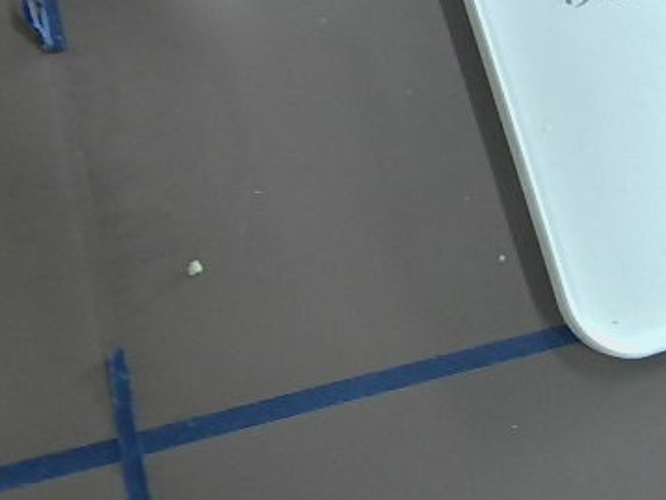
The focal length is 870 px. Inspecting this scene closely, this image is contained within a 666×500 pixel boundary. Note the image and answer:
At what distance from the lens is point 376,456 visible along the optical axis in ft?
1.247

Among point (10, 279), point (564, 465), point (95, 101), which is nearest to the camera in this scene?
point (10, 279)

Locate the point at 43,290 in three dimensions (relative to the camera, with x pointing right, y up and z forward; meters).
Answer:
(-0.120, -0.017, 0.353)

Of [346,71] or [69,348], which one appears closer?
[69,348]

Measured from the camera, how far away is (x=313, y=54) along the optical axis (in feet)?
1.338

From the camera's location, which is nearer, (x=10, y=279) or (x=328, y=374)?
(x=10, y=279)

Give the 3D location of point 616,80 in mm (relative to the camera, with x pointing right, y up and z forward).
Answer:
(146, 88, 453)

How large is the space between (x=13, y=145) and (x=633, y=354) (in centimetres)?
29.6

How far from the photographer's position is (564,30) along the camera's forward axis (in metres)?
0.450

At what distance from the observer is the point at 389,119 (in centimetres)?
41.3

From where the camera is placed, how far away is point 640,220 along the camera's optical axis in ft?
1.445

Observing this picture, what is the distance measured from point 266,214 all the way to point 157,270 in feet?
0.181

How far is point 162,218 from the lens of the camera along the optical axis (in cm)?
37.3

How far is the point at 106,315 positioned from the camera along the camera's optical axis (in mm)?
358

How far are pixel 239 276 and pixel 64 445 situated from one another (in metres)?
0.100

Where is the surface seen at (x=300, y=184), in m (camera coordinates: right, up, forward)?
(-0.015, 0.030, 0.394)

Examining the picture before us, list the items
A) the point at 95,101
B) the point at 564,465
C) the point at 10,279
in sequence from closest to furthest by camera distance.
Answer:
1. the point at 10,279
2. the point at 95,101
3. the point at 564,465

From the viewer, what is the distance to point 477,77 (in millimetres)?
431

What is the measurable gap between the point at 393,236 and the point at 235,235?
0.243 ft

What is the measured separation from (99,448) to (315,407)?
0.092 metres

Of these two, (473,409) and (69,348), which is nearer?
(69,348)

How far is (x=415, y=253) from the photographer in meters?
0.404

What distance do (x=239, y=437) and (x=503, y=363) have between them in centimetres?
12.7
